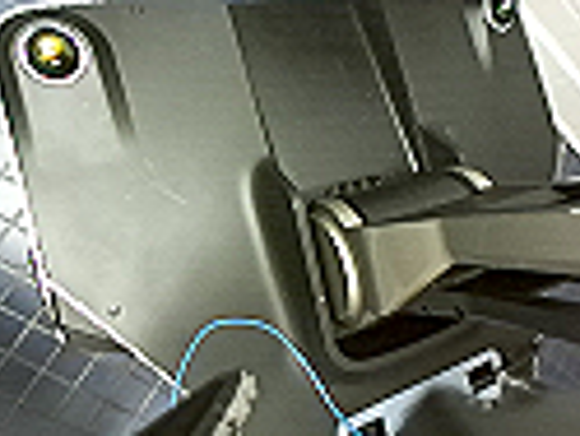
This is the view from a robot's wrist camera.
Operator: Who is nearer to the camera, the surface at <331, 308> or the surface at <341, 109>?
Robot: the surface at <331, 308>
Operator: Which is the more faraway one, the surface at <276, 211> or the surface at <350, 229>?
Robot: the surface at <276, 211>
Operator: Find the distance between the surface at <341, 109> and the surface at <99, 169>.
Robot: ~27.6 cm
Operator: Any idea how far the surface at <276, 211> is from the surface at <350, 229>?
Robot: ~8.5 cm
